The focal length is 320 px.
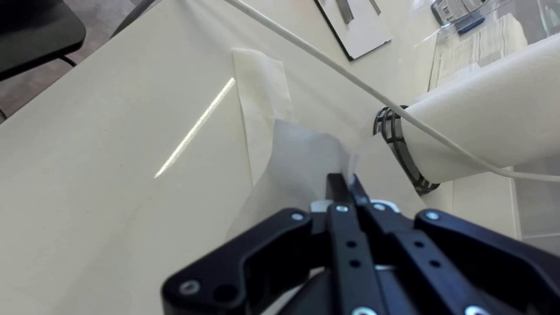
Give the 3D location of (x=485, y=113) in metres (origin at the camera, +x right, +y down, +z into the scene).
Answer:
(0.256, -0.056, 0.403)

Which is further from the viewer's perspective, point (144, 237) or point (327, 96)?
point (327, 96)

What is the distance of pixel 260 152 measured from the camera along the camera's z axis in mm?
367

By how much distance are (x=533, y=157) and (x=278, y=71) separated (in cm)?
33.9

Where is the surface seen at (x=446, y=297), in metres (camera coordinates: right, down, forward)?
(0.038, 0.032, 0.074)

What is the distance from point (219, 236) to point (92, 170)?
0.123m

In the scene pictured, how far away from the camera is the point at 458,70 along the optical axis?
29.36 inches

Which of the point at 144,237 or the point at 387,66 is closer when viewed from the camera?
the point at 144,237

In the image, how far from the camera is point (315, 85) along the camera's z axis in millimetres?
470

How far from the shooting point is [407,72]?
695 millimetres

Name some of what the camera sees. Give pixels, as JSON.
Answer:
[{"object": "white cable", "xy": [332, 65]}]

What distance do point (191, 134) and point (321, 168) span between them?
188 millimetres

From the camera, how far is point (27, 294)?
0.688 feet

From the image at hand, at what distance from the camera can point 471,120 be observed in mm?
415

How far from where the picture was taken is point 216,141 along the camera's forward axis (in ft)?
1.103

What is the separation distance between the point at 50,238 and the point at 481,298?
25.9 centimetres

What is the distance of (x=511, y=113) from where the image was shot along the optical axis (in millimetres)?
384

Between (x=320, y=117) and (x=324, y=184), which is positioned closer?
(x=324, y=184)
